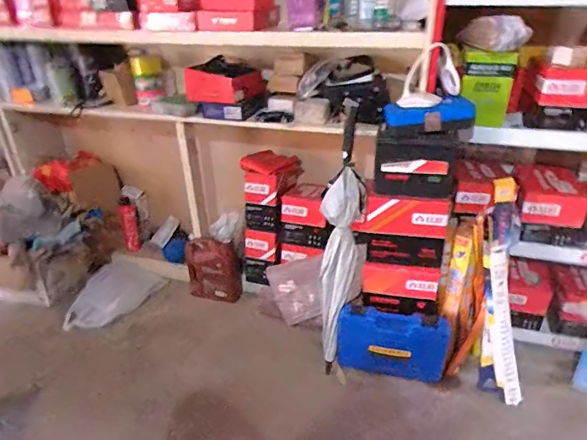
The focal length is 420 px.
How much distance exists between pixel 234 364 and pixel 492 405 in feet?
3.28

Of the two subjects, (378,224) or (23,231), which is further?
(23,231)

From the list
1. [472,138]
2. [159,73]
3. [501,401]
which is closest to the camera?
[472,138]

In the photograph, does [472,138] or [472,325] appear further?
[472,325]

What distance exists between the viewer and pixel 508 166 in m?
1.58

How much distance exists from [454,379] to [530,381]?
1.116ft

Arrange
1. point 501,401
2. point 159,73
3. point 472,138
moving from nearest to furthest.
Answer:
point 472,138 < point 501,401 < point 159,73

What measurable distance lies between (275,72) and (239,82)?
0.16 meters

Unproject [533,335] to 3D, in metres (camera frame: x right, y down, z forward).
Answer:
(0.949, 0.455, 1.601)

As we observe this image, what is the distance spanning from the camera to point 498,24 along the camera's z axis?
1.14 meters

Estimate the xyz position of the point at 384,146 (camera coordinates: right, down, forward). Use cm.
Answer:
(28.4, -22.8, 128.1)

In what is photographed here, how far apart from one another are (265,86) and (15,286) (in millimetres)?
1519

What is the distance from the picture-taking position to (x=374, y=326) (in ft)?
4.97

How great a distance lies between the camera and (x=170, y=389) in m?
1.70

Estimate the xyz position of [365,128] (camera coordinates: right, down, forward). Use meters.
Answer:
(0.253, -0.318, 1.437)

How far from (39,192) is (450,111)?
200.9 cm

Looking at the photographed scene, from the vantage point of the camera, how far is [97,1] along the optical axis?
1.83 m

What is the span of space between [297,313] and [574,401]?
1061 mm

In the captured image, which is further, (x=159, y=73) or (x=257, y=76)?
(x=159, y=73)

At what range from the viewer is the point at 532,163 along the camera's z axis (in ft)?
5.25

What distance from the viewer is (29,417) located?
5.370 ft

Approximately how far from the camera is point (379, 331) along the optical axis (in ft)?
4.96

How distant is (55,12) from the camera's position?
2.19 meters
